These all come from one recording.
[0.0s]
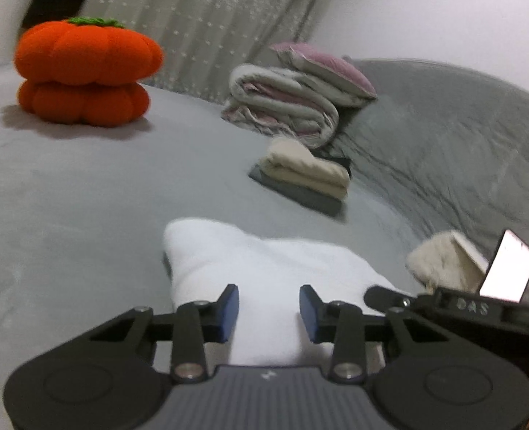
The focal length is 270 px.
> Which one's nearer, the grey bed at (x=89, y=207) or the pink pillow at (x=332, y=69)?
It looks like the grey bed is nearer.
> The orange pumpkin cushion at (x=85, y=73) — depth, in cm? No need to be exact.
Estimated at 37 centimeters.
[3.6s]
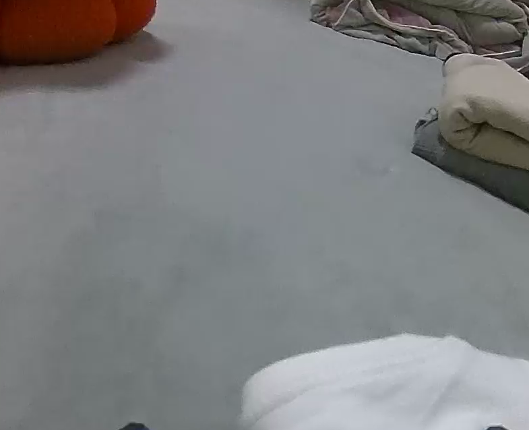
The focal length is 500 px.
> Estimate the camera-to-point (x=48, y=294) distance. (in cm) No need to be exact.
About 19 centimeters.
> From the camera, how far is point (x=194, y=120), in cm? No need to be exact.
It's roughly 36 centimeters from the lens.
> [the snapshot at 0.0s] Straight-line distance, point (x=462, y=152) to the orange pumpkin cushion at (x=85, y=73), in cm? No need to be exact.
Around 97 centimeters.
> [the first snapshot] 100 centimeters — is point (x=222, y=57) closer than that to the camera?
No
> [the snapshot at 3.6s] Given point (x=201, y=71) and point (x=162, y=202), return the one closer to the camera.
Going with point (x=162, y=202).
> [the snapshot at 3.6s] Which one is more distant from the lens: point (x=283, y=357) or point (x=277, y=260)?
That's point (x=277, y=260).
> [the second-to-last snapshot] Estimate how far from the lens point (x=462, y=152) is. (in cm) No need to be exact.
Roughly 65 centimeters.
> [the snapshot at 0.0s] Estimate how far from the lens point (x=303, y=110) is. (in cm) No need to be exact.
Maybe 105 centimeters.
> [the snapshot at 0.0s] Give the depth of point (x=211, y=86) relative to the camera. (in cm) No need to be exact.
Its depth is about 205 centimeters.
